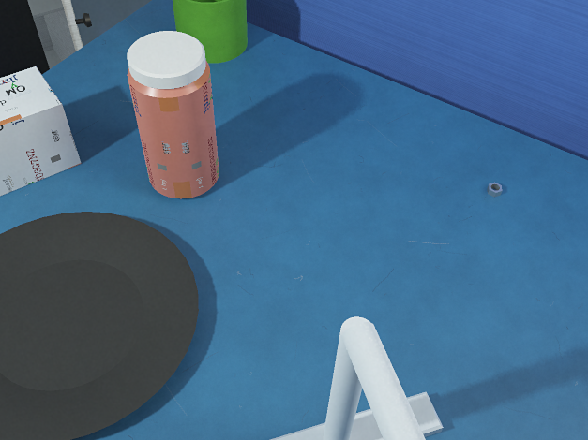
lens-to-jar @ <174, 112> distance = 54 cm
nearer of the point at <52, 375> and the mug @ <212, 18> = the point at <52, 375>
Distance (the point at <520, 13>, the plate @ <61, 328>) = 54 cm
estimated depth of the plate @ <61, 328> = 53 cm
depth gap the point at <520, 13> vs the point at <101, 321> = 13 cm
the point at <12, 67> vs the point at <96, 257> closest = the point at <96, 257>
